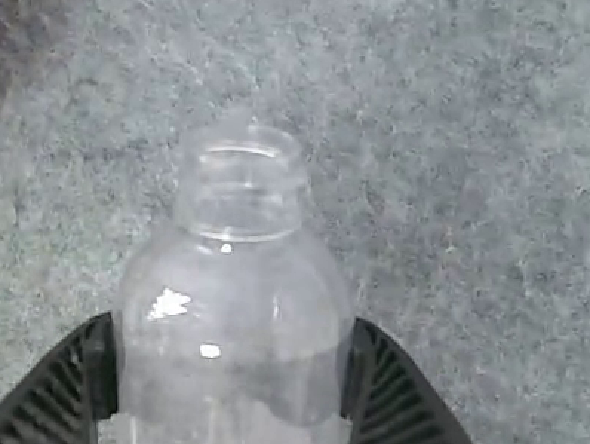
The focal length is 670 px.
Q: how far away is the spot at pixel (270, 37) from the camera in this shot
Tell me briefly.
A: Depth: 0.231 m.
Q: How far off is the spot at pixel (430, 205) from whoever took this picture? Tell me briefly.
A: Estimated at 0.231 m.
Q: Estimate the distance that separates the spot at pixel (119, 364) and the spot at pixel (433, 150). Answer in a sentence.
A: The distance is about 0.143 m.
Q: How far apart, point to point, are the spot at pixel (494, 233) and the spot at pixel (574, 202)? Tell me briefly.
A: Best guess: 0.030 m.
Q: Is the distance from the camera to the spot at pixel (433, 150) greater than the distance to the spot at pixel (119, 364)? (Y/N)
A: Y
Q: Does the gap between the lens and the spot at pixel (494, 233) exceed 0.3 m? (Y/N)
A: N
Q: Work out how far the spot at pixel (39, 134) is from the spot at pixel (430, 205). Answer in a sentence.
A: It comes to 0.133 m.
